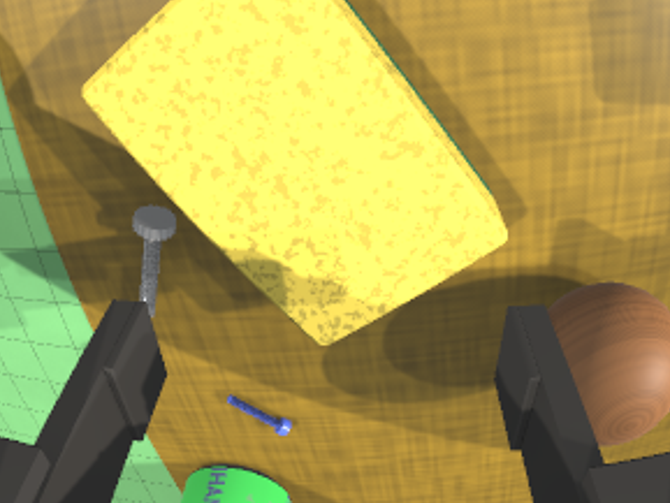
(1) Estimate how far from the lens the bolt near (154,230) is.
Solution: 17.1 cm
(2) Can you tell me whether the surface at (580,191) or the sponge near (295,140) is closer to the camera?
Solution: the sponge near (295,140)
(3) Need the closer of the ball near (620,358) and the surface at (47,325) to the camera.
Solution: the ball near (620,358)
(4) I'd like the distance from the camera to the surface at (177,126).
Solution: 13.6 cm
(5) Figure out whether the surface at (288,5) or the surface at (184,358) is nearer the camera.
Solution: the surface at (288,5)
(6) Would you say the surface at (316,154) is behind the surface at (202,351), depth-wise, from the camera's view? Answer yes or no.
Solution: no
